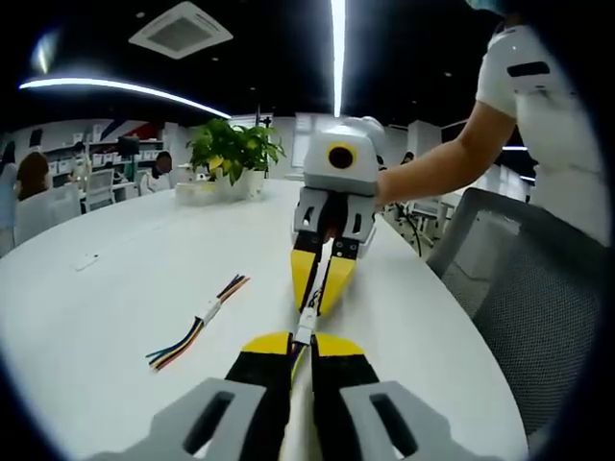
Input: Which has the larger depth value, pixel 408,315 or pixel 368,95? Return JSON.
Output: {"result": "pixel 368,95"}
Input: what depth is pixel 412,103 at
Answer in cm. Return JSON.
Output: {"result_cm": 326.1}
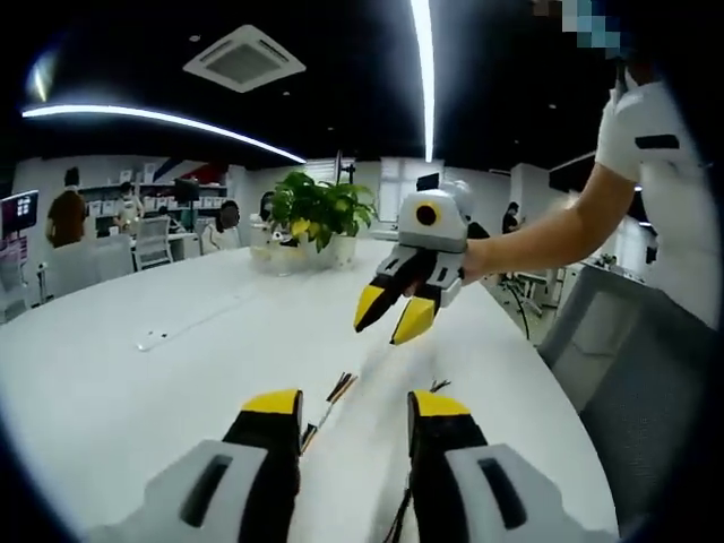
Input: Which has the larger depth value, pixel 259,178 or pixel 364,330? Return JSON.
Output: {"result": "pixel 259,178"}
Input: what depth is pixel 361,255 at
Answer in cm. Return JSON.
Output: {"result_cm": 114.8}
